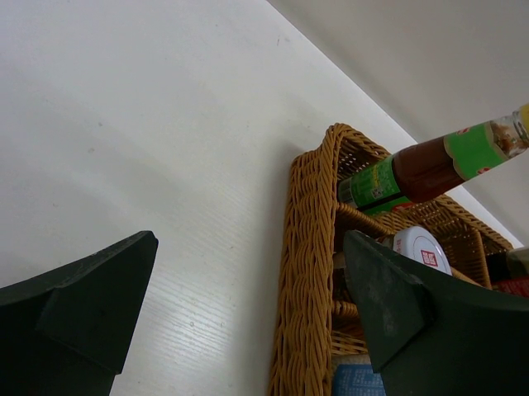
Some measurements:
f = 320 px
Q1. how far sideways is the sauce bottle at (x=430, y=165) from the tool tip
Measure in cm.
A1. Approximately 14.7 cm to the right.

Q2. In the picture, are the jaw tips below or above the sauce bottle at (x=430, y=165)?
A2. In the picture, the jaw tips are below the sauce bottle at (x=430, y=165).

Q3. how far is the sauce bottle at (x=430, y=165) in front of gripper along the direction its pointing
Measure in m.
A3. Around 0.110 m forward.

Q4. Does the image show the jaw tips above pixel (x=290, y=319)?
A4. Yes.

